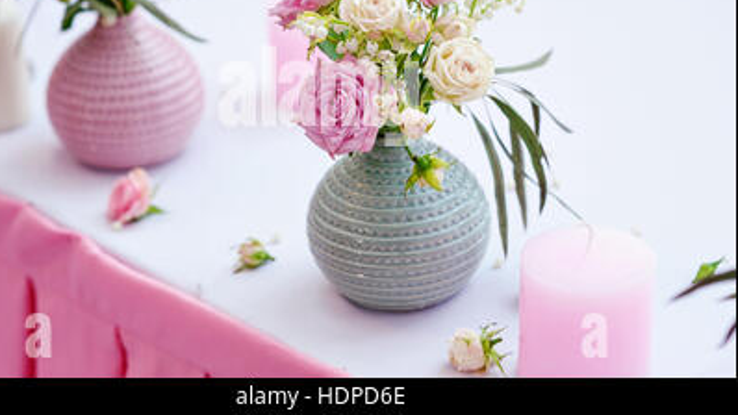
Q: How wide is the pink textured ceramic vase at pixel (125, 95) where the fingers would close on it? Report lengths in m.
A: 0.11 meters
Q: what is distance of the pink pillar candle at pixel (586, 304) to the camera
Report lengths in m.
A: 1.21 meters
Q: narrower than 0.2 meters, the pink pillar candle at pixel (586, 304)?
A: Yep
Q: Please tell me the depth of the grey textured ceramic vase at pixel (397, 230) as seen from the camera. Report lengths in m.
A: 1.28 meters
